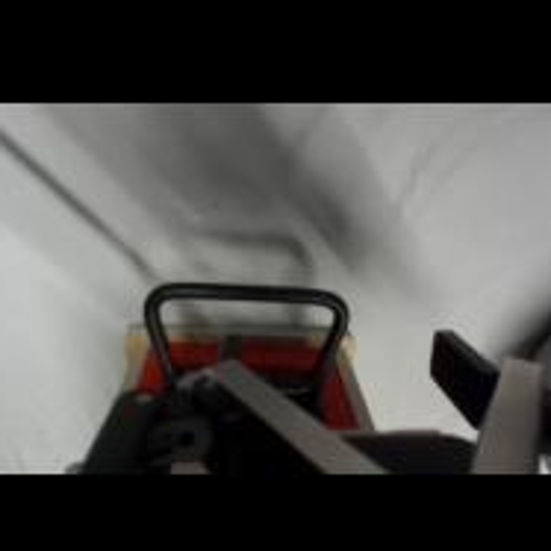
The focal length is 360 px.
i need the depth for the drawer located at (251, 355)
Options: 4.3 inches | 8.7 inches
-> 8.7 inches
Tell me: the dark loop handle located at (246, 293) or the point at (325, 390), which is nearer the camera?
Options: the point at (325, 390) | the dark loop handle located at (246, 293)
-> the dark loop handle located at (246, 293)
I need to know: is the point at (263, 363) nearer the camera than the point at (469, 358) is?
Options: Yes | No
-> No
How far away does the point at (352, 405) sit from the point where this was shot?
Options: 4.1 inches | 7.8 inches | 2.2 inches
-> 7.8 inches
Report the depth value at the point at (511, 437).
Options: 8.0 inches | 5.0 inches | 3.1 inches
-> 3.1 inches
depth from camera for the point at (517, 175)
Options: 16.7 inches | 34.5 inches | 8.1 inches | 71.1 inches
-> 8.1 inches
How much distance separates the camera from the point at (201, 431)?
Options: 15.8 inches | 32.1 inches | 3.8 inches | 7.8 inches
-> 3.8 inches
